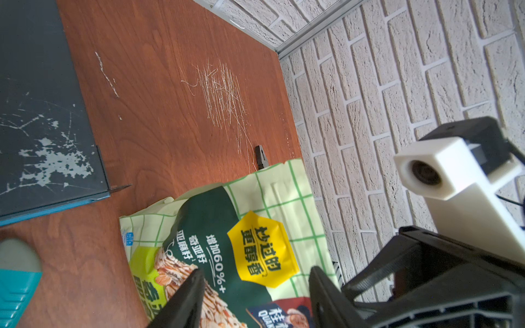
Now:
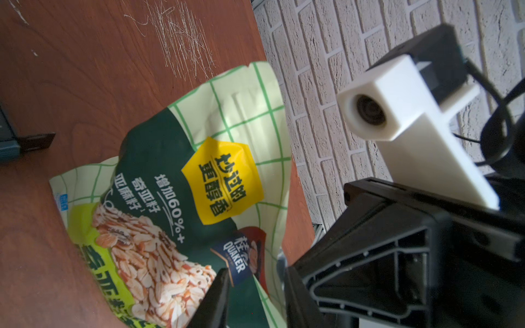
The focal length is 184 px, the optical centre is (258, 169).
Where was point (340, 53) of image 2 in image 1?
[358, 101]
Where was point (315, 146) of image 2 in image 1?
[332, 183]
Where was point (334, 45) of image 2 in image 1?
[352, 93]
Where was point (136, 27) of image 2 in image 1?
[188, 89]
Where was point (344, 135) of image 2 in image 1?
[361, 175]
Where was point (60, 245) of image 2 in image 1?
[119, 271]
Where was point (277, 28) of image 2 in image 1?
[300, 75]
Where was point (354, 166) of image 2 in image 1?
[371, 207]
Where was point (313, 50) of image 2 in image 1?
[332, 96]
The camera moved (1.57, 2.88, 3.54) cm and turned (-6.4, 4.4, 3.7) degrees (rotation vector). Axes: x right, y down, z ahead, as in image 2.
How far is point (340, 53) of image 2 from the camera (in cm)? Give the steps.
Match in image 1: (358, 101)
Lens distortion: small, but non-square pixels can throw off triangulation
Depth ~ 48.5 cm
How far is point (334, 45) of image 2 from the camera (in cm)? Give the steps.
Match in image 1: (352, 93)
Lens distortion: small, but non-square pixels can throw off triangulation
Depth ~ 48.7 cm
